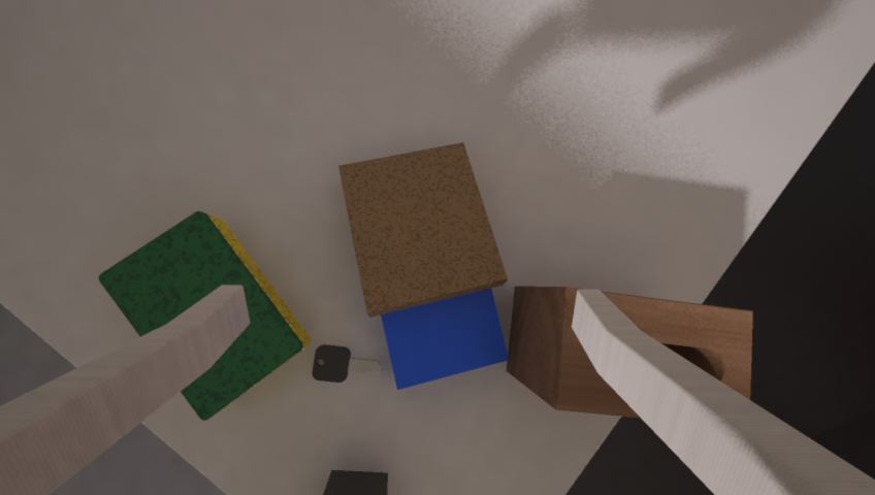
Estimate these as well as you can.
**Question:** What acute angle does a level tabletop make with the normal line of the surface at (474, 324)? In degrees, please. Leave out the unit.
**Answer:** 90

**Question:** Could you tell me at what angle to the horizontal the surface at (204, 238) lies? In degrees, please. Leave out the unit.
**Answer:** 0

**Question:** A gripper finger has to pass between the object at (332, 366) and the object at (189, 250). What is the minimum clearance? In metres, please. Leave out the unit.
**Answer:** 0.005

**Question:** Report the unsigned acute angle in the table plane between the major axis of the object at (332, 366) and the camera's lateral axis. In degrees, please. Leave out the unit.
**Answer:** 7

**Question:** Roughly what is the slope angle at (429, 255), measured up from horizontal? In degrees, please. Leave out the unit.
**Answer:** 15

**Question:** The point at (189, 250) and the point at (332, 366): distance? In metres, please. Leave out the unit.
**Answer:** 0.098

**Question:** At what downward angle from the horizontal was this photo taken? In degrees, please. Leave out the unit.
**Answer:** 82

